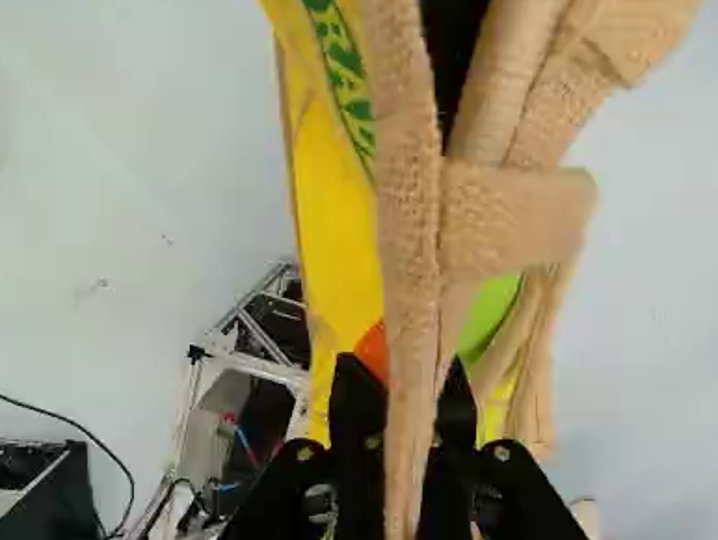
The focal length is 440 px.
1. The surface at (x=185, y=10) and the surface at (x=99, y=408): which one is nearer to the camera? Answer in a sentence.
Depth-wise, of the surface at (x=185, y=10) and the surface at (x=99, y=408), the nearer is the surface at (x=185, y=10).
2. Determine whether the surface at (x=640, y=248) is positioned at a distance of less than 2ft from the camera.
No
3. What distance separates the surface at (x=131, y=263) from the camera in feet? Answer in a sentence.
The surface at (x=131, y=263) is at a depth of 4.1ft.
